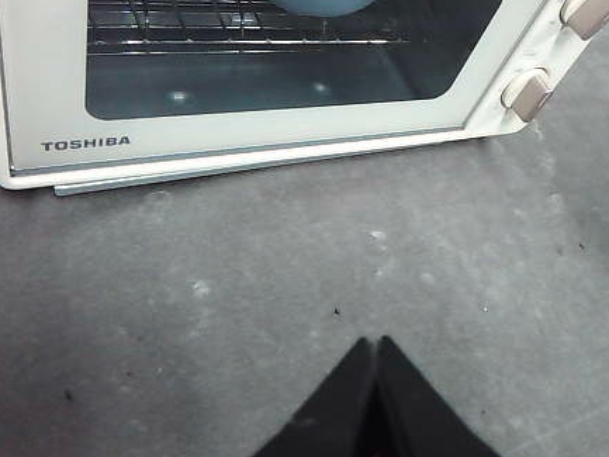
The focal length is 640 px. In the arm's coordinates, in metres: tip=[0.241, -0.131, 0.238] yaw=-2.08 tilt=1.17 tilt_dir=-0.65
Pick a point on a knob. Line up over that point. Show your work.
Knob: pixel (595, 2)
Going straight down, the gripper lands: below the picture
Error right in the picture ≈ 0.153 m
Error up in the picture ≈ 0.294 m
Picture right, in the arm's axes = (cos(yaw), sin(yaw)) = (cos(-2.08), sin(-2.08)) = (-0.487, -0.873)
Picture up, in the arm's axes = (-sin(yaw), cos(yaw)) = (0.873, -0.487)
Move = error right * picture right + error up * picture up = 0.153 * (-0.487, -0.873) + 0.294 * (0.873, -0.487) = (0.182, -0.277) m
New position = tip + move = (0.241, -0.131) + (0.182, -0.277) = (0.423, -0.408) m
Length of the move = sqrt(0.182^2 + (-0.277)^2) = 0.331 m
Already lined up (within 0.02 m)? 0.331 >= 0.02, so no
